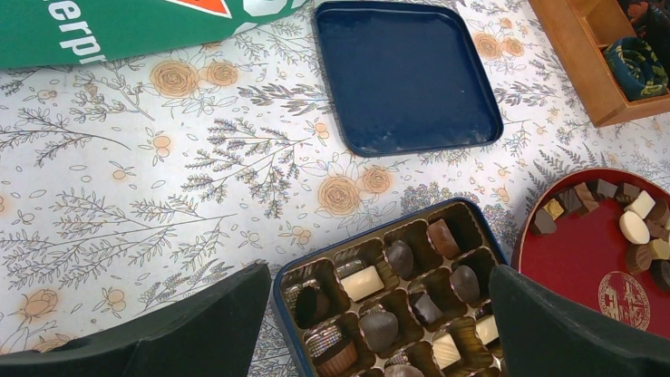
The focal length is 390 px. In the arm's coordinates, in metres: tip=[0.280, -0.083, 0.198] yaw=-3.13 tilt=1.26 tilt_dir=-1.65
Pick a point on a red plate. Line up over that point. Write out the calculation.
Red plate: pixel (571, 258)
Where the gripper would land: (320, 319)
Gap right in the image ~ 0.267 m
Gap up in the image ~ 0.079 m
Image right, in the arm's axes = (cos(yaw), sin(yaw)) = (cos(-3.13), sin(-3.13)) = (-1.000, -0.012)
Image up, in the arm's axes = (-sin(yaw), cos(yaw)) = (0.012, -1.000)
Move = gap right * image right + gap up * image up = 0.267 * (-1.000, -0.012) + 0.079 * (0.012, -1.000) = (-0.266, -0.082) m
New position = tip + move = (0.280, -0.083) + (-0.266, -0.082) = (0.014, -0.165) m
Distance to move = sqrt((-0.266)**2 + (-0.082)**2) = 0.278 m
Lined up to begin with (within 0.02 m)? 0.278 >= 0.02, so no
